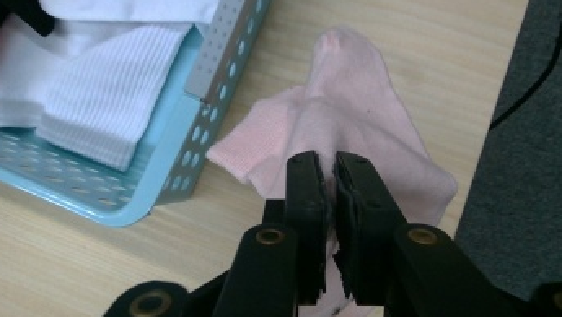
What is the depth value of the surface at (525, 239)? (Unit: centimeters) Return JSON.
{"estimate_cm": 81.5}

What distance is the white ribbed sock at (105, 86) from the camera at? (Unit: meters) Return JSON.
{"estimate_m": 0.237}

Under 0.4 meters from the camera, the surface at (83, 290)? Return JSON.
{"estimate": true}

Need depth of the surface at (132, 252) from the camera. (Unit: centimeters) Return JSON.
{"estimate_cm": 23.8}

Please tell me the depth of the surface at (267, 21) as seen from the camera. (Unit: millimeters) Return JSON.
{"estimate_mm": 243}

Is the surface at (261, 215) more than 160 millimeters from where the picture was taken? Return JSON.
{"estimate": true}

